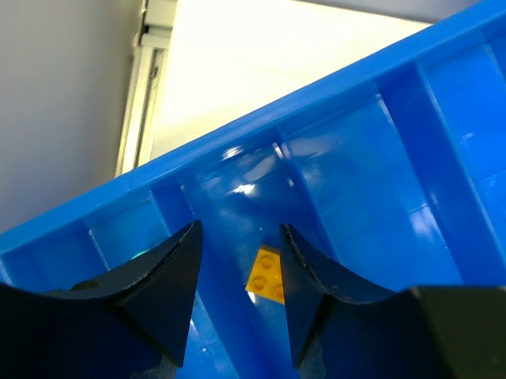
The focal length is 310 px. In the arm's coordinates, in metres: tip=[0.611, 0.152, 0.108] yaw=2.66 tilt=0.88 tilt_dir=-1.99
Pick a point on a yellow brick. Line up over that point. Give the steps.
Yellow brick: pixel (264, 283)
Where the gripper would land: (252, 215)
Gap right in the image ≈ 0.010 m
Gap up in the image ≈ -0.045 m
Image right, in the arm's axes = (cos(yaw), sin(yaw)) = (cos(2.66), sin(2.66)) = (-0.886, 0.463)
Image up, in the arm's axes = (-sin(yaw), cos(yaw)) = (-0.463, -0.886)
Move = gap right · image right + gap up · image up = 0.010 · (-0.886, 0.463) + (-0.045) · (-0.463, -0.886) = (0.012, 0.044) m
Goal = tip + move = (0.611, 0.152) + (0.012, 0.044) = (0.623, 0.196) m
Distance to move = √(0.012² + 0.044²) = 0.046 m
Lined up before the move (within 0.02 m)? 0.046 ≥ 0.02, so no
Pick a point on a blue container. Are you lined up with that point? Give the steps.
Blue container: pixel (380, 158)
Where the gripper would land: (252, 215)
Gap right in the image ≈ 0.092 m
Gap up in the image ≈ 0.044 m
Image right, in the arm's axes = (cos(yaw), sin(yaw)) = (cos(2.66), sin(2.66)) = (-0.886, 0.463)
Image up, in the arm's axes = (-sin(yaw), cos(yaw)) = (-0.463, -0.886)
Move = gap right · image right + gap up · image up = 0.092 · (-0.886, 0.463) + 0.044 · (-0.463, -0.886) = (-0.102, 0.004) m
Goal = tip + move = (0.611, 0.152) + (-0.102, 0.004) = (0.509, 0.156) m
Distance to move = √((-0.102)² + 0.004²) = 0.102 m
Lined up (within 0.02 m)? 0.102 ≥ 0.02, so no
